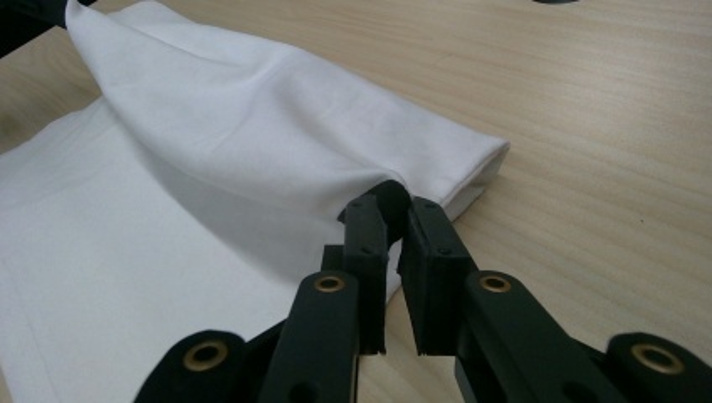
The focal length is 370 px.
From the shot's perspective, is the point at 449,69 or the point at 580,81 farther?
the point at 449,69

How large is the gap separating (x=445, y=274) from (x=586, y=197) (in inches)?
4.94

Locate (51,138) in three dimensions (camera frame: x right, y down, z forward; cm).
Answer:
(-25.8, -5.3, 30.7)

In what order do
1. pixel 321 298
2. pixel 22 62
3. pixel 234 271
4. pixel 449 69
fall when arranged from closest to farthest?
pixel 321 298 → pixel 234 271 → pixel 449 69 → pixel 22 62

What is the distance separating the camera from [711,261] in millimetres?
138

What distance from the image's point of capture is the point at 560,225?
160mm

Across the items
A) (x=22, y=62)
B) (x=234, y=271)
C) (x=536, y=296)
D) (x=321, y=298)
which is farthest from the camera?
(x=22, y=62)

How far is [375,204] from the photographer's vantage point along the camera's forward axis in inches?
3.87

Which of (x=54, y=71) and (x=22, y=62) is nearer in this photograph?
(x=54, y=71)

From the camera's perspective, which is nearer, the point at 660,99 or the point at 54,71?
the point at 660,99

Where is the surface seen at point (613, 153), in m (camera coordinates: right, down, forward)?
(0.124, -0.023, 0.174)

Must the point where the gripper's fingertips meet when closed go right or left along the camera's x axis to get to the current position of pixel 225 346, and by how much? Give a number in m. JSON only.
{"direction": "left", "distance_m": 0.029}

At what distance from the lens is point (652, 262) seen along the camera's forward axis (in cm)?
14.2

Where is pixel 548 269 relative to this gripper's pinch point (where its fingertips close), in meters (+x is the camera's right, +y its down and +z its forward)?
(0.071, 0.022, 0.038)

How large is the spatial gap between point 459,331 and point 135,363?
0.530 ft

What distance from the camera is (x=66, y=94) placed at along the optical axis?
35.4 cm

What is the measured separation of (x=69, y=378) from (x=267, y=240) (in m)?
0.111

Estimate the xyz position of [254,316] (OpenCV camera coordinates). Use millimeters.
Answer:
(-48, 54, 172)

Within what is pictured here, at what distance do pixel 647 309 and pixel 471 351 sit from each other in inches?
4.21

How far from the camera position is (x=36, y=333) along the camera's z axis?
0.191 meters

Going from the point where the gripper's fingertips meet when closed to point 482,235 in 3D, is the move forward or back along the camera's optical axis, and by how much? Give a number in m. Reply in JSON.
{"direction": "forward", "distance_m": 0.053}

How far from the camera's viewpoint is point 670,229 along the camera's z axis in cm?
14.8

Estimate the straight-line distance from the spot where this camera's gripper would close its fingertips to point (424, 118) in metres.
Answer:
0.093

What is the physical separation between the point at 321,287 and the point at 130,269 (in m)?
0.181

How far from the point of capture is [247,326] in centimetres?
17.0

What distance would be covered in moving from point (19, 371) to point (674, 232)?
306 mm

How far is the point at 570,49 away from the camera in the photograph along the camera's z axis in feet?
0.732
